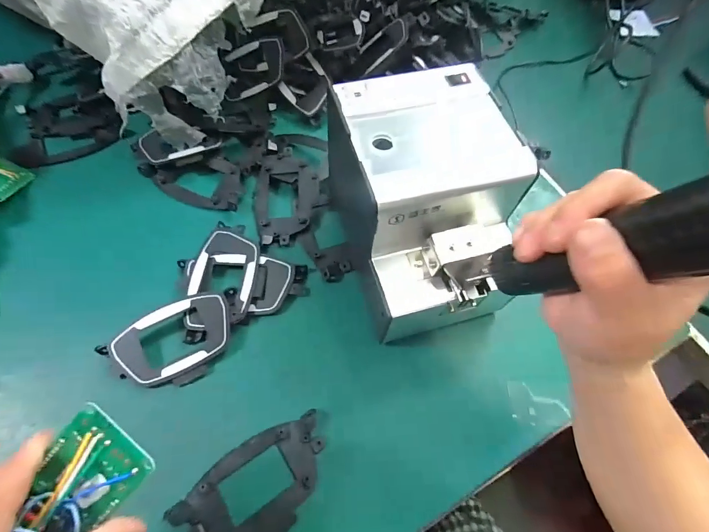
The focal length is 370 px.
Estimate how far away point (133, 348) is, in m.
0.315
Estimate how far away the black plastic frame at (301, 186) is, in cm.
40.3
